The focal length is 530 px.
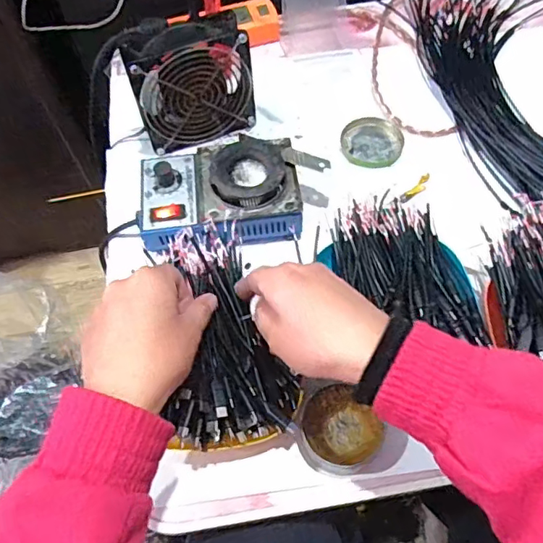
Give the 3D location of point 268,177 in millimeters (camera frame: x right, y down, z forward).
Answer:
(-3, -86, 482)

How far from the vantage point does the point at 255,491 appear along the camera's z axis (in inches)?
15.74

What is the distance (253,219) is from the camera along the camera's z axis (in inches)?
18.74

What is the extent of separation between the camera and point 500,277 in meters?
0.444

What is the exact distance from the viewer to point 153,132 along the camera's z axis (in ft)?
1.819

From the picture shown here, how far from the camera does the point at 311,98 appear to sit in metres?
0.613

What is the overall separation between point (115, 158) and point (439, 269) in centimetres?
35.6

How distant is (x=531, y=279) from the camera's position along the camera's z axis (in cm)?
42.8

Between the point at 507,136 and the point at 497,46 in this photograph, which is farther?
the point at 497,46

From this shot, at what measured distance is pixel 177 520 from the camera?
1.296 feet

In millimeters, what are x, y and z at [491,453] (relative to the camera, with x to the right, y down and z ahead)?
(110, 91, 266)

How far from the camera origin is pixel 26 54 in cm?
70.0

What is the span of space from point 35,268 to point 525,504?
102.7 cm

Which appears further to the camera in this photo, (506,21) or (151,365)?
(506,21)

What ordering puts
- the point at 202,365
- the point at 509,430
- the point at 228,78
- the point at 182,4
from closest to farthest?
the point at 509,430 → the point at 202,365 → the point at 228,78 → the point at 182,4

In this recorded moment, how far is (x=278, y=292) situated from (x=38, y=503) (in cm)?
17.5

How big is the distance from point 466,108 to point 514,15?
183mm

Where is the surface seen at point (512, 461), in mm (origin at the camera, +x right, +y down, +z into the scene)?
(119, 93, 262)

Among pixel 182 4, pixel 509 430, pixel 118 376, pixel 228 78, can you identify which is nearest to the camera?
pixel 509 430

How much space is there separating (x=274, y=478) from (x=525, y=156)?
1.295 feet

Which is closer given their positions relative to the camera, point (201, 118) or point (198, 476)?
point (198, 476)

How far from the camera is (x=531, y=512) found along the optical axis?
26.4 centimetres

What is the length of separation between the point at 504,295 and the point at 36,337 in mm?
620
